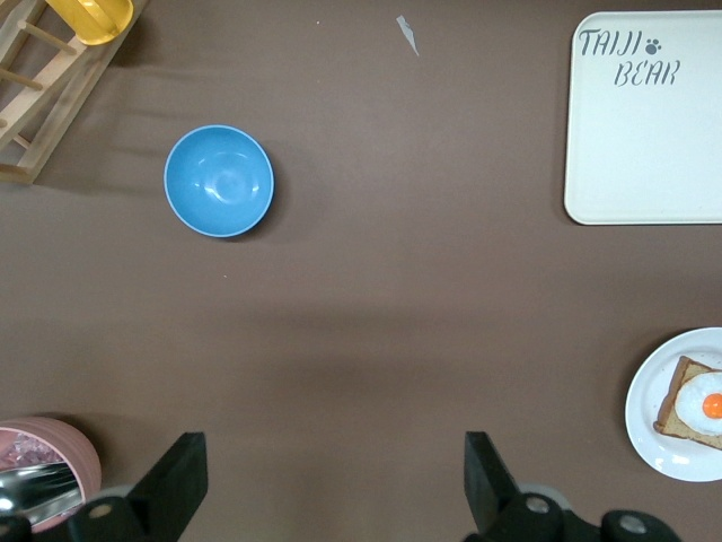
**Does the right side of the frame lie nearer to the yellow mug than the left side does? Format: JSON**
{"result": "no"}

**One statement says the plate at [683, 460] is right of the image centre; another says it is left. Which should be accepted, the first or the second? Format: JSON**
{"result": "the first"}

